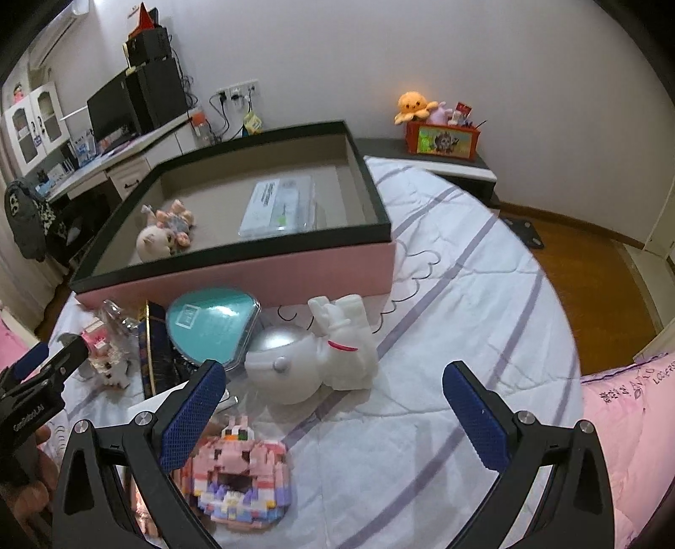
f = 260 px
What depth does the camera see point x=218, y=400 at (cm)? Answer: I'd estimate 9.7 centimeters.
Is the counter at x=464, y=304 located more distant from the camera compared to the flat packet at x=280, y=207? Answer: no
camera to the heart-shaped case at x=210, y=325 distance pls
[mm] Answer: Roughly 140 millimeters from the viewpoint.
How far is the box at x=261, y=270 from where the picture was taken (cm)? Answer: 15.5 centimeters or so.
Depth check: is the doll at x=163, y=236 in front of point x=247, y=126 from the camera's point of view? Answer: yes
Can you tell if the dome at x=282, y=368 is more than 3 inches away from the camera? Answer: yes
